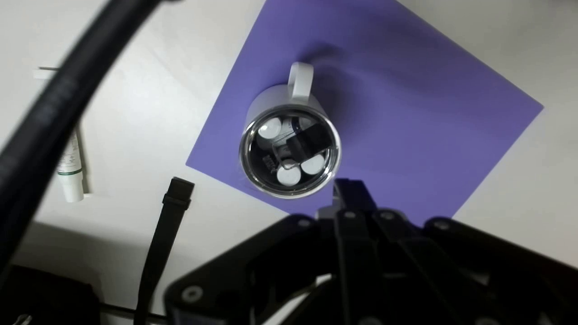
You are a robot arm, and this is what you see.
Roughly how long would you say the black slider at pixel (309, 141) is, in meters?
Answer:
Roughly 0.036 meters at its longest.
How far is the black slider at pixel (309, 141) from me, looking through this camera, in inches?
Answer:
Depth: 11.1 inches.
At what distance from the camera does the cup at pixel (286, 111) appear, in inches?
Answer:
10.6 inches.
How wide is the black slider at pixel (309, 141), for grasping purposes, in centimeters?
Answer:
I'd say 2.3 centimeters.
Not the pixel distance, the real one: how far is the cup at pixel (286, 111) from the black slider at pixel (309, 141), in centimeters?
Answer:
Looks like 3.4 centimeters.
